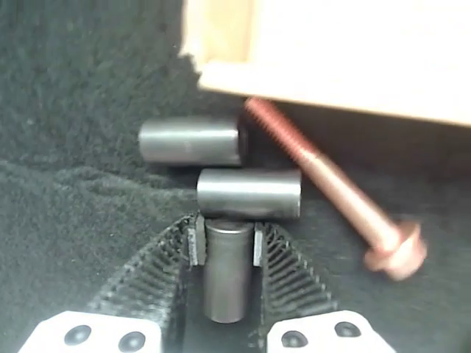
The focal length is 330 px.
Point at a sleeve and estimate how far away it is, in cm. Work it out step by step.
Pixel: (224, 287)
Endpoints: (204, 271), (251, 272)
Span in the image = sqrt((251 - 204)**2 + (272 - 271)**2) = 47 px
Actual span ~ 1.7 cm
Distance = focal length * actual span / span in the image = 330 * 1.7 / 47 = 11.9 cm
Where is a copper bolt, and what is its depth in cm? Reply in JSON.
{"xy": [324, 184], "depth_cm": 12.0}
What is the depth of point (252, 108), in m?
0.12
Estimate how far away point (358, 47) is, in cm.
11.3
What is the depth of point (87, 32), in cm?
13.2
